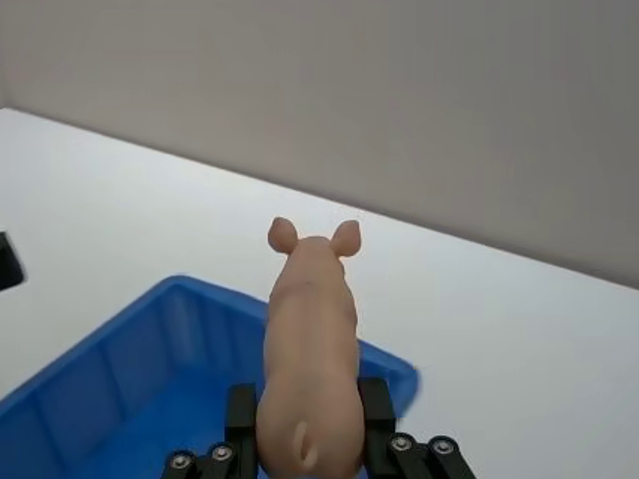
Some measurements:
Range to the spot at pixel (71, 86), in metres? Depth: 0.767 metres.
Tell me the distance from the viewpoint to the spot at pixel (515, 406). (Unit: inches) Maybe 14.8 inches.
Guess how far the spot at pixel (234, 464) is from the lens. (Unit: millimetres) Looks like 148 millimetres.
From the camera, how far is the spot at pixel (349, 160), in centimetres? Roughly 57.7 centimetres.
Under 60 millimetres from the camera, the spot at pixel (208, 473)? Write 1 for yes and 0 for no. 0
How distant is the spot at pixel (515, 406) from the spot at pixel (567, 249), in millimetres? ~176 millimetres
